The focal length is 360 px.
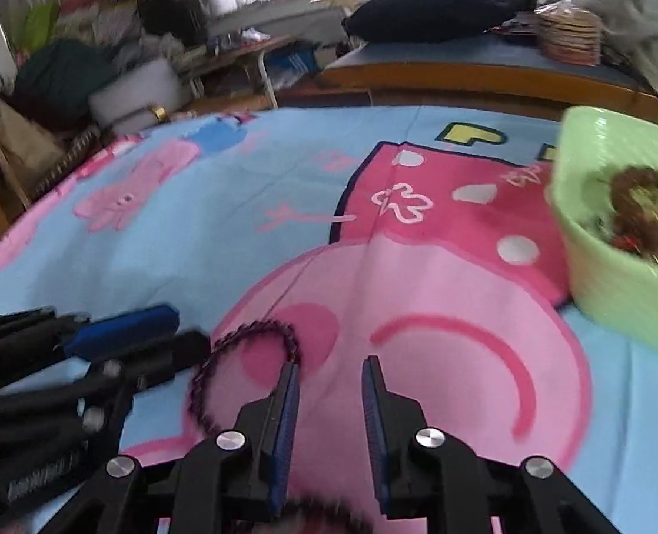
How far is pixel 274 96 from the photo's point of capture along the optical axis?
62.17 inches

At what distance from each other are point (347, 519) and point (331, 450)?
0.093ft

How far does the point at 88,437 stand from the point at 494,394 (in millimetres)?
139

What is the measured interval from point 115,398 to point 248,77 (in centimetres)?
170.7

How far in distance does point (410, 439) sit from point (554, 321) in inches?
4.01

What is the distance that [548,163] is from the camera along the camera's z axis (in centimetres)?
22.8

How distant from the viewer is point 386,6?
1.368 feet

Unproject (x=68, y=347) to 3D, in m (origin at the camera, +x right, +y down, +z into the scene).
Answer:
(-0.113, 0.034, 0.124)

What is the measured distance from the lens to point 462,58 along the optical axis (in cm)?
34.3

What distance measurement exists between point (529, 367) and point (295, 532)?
110mm

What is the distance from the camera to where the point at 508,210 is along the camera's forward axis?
7.75 inches

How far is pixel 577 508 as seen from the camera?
0.05 m

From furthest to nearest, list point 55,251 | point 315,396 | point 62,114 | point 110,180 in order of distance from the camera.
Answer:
point 62,114 → point 110,180 → point 55,251 → point 315,396

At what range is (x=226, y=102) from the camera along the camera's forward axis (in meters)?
1.53

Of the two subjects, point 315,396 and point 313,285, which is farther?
point 313,285

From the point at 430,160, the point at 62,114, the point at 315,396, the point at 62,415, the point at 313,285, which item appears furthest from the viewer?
the point at 62,114

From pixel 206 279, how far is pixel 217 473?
15.9cm

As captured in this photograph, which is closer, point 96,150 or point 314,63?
point 96,150

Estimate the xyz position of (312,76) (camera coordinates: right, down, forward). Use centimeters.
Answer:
(-8.4, -99.8, 170.4)

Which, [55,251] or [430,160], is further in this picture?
[55,251]

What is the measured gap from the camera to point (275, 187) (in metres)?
0.27

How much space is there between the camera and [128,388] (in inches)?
4.20

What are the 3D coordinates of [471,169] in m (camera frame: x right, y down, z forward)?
(0.102, -0.071, 0.239)
